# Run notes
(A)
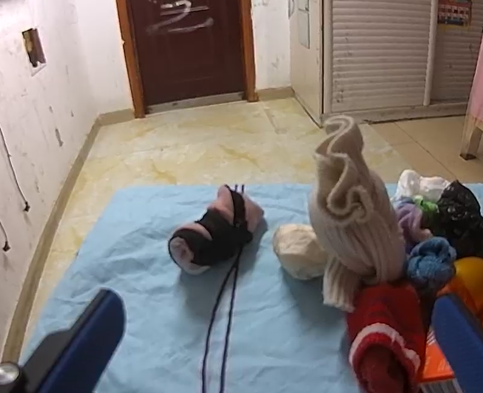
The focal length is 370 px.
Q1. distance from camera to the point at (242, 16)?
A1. 2.35 metres.

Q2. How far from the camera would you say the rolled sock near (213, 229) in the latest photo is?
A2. 0.28 metres.

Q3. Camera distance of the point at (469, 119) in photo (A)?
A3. 1.71 metres.

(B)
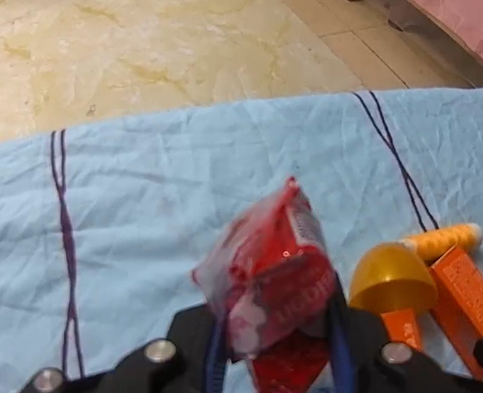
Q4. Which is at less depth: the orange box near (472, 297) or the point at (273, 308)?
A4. The point at (273, 308).

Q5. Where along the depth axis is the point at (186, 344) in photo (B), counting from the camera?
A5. 0.08 metres.

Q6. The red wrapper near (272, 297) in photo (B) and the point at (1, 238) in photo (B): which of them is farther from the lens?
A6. The point at (1, 238) in photo (B).

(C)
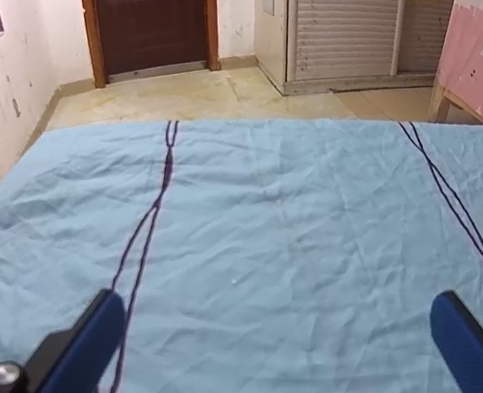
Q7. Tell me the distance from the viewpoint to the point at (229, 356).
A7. 0.15 metres.

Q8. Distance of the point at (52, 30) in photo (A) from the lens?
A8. 1.75 metres.

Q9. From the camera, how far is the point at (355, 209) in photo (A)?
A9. 0.19 metres.

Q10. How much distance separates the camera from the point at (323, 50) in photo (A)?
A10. 1.97 metres.

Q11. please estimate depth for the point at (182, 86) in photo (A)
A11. 2.62 metres.

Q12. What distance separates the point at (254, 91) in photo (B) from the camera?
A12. 1.30 metres.

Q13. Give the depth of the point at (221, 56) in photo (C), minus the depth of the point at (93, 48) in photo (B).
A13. 1.19 metres.

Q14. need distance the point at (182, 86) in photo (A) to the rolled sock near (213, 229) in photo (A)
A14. 2.51 metres.

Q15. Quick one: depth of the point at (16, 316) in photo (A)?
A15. 1.09 metres.

